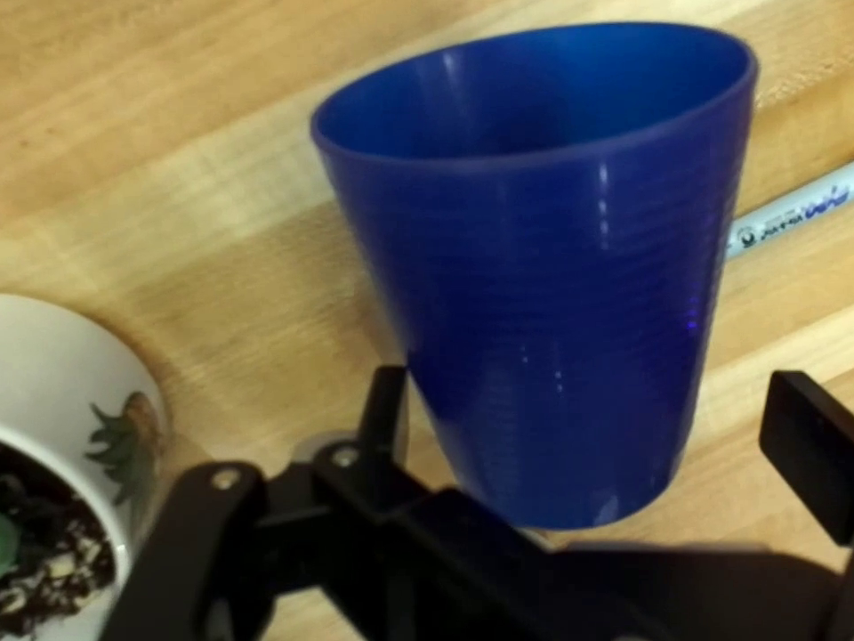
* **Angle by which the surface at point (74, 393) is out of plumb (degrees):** 2
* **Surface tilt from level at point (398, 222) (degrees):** 50
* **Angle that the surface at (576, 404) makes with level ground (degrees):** 15
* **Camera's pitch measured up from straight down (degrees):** 26
